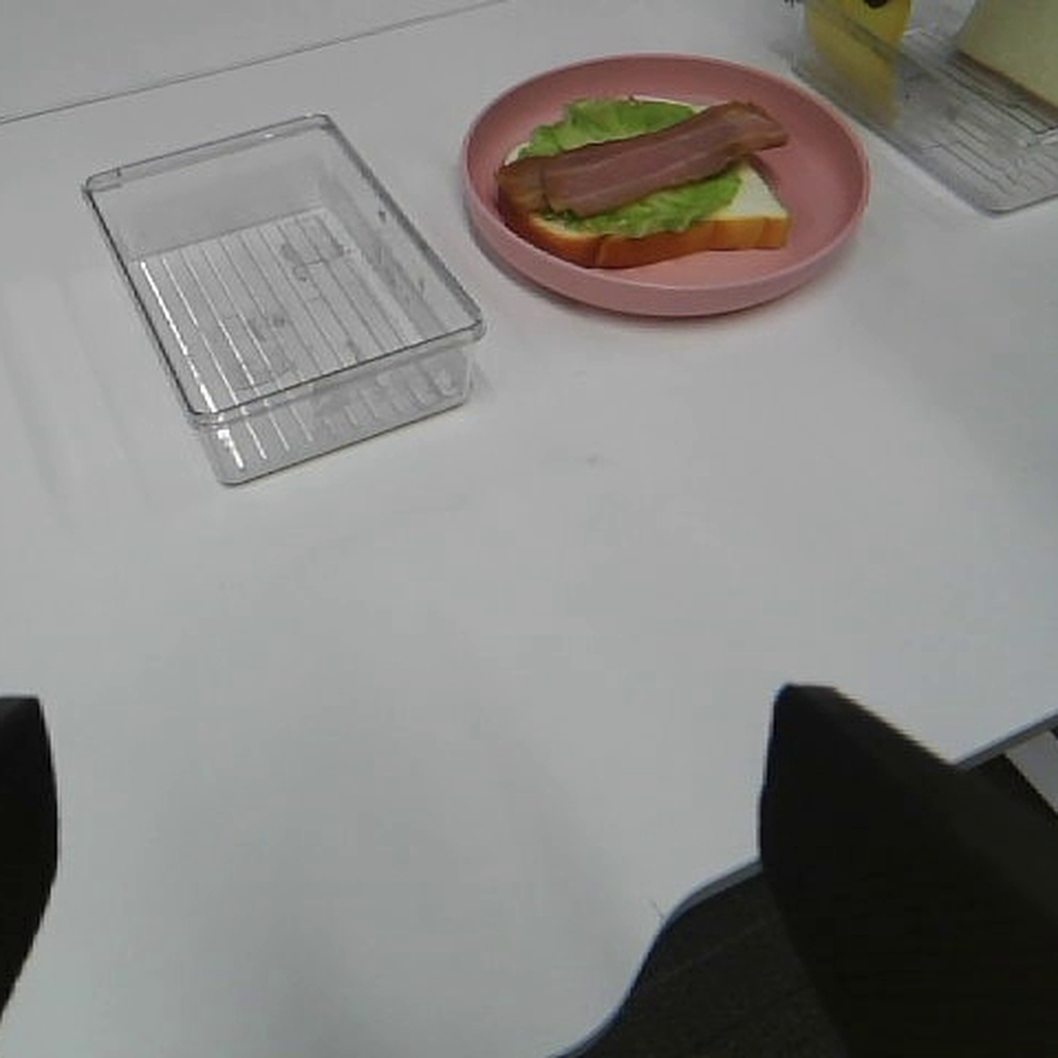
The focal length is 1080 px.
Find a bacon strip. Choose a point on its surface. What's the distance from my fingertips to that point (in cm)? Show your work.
Where the fingertips would meet: at (405, 767), depth ≈ 12.1 cm
Bacon strip: at (594, 177), depth ≈ 55.1 cm
Ahead = object depth − fingertip depth = 55.1 − 12.1 = 43.0 cm
Right of the fingertips ≈ 9.5 cm
Down from the fingertips ≈ -18.5 cm
Straight-line distance = √(ahead² + right² + down²) = √(43.0² + 9.5² + (-18.5)²) = 47.8 cm
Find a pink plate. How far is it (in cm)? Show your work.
Position in the image: (818, 175)
Edges: (466, 185), (867, 185)
Size in pixels = 867 − 466 = 401 px
True size ≈ 20.3 cm
Distance = focal length × true size ÷ size in pixels = 1080 × 20.3 ÷ 401 = 54.7 cm
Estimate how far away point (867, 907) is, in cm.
9.9
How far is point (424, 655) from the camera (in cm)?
41.5
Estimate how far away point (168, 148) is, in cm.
64.8
